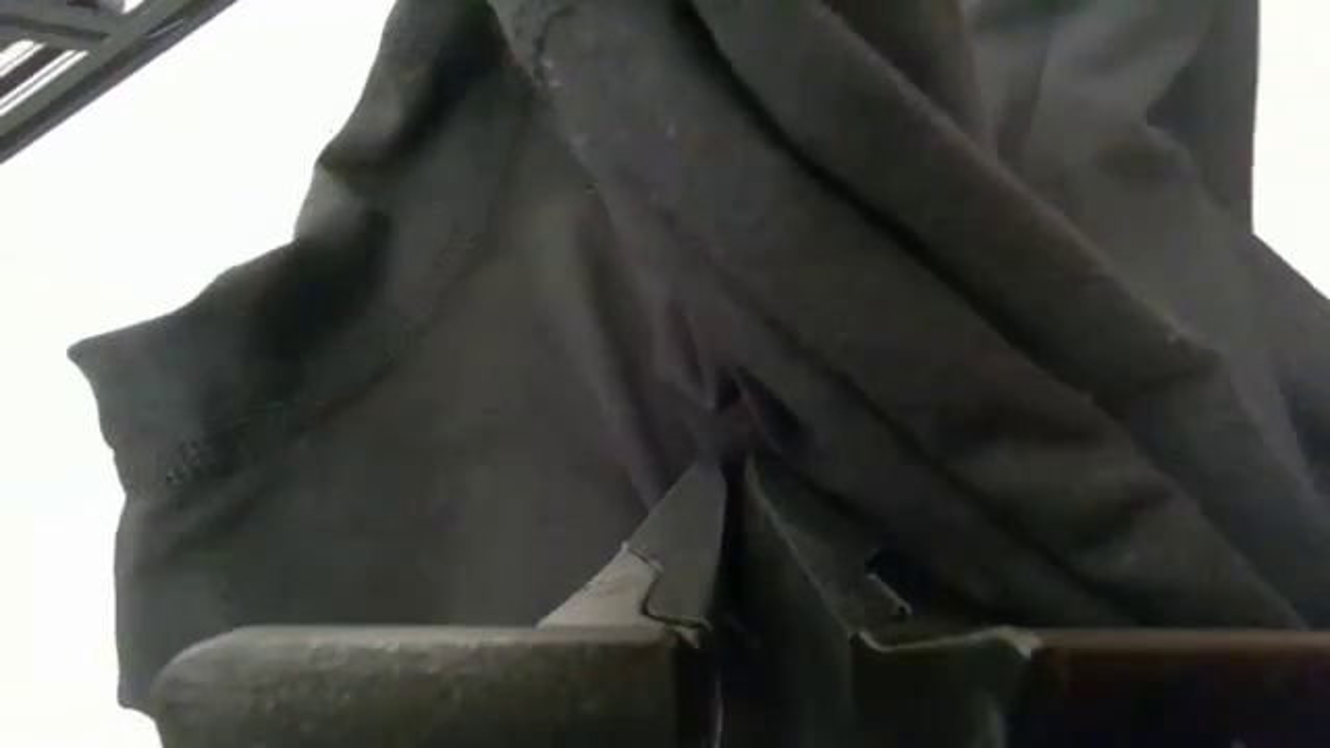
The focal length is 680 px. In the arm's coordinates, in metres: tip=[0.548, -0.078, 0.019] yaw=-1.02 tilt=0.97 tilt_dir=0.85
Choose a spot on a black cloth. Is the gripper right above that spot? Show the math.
Black cloth: at (828, 231)
Spot straight below the gripper: (756, 518)
Gap right in the picture ≈ 0.024 m
Gap up in the picture ≈ 0.026 m
Picture right, in the arm's axes = (cos(yaw), sin(yaw)) = (cos(-1.02), sin(-1.02)) = (0.523, -0.852)
Picture up, in the arm's axes = (-sin(yaw), cos(yaw)) = (0.852, 0.523)
Move = gap right * picture right + gap up * picture up = 0.024 * (0.523, -0.852) + 0.026 * (0.852, 0.523) = (0.035, -0.007) m
New position = tip + move = (0.548, -0.078) + (0.035, -0.007) = (0.583, -0.085) m
Length of the move = sqrt(0.035^2 + (-0.007)^2) = 0.036 m
Lined up (within 0.02 m)? 0.036 >= 0.02, so no
